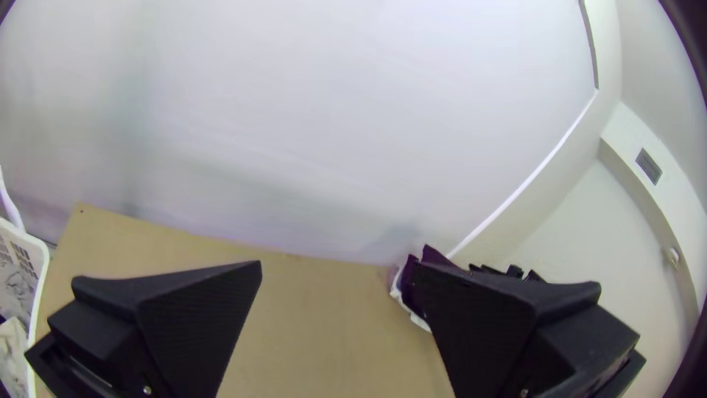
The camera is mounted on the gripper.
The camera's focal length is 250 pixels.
Input: please estimate depth for the surface at [325, 333]
A) 0.547 m B) 0.297 m
Output: A
Input: What is the depth value of the surface at [550, 147]?
A) 0.836 m B) 1.331 m
Output: A
Input: Depth estimate for the surface at [355, 367], please.
A) 1.044 m B) 2.135 m C) 0.511 m
Output: C
Input: Of the surface at [483, 40] and the surface at [445, 330], which has the smaller depth?
A) the surface at [445, 330] B) the surface at [483, 40]
Output: A
Input: Which is the more faraway one, the surface at [534, 235] or the surface at [265, 177]?
A) the surface at [534, 235] B) the surface at [265, 177]
Output: A
